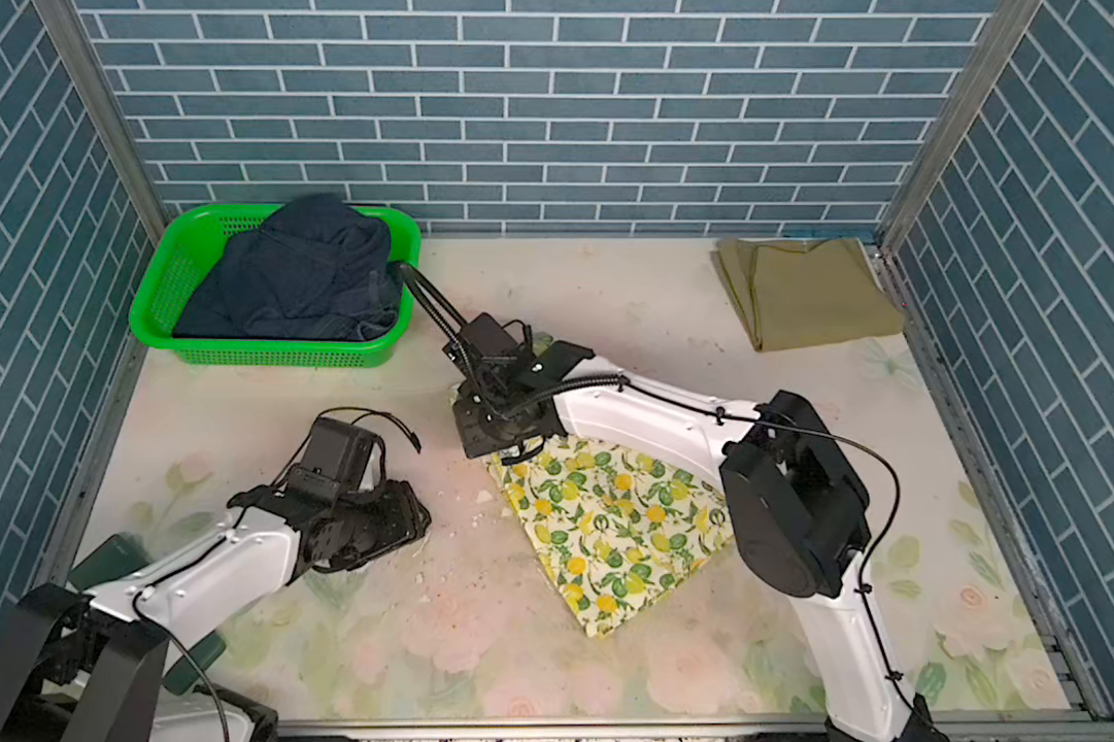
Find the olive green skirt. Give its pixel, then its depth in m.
(819, 291), 1.154 m
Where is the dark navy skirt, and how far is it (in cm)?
(319, 268), 110.9 cm
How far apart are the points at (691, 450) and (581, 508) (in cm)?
37.6
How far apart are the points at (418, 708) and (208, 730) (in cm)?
26.9
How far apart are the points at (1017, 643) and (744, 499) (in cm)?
55.7
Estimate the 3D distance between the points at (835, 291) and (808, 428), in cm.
65.7
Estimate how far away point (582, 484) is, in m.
0.946
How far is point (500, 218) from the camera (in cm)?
125.7
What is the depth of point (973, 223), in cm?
107.1
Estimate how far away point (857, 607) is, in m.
0.587
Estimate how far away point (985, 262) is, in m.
1.045
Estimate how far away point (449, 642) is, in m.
0.840
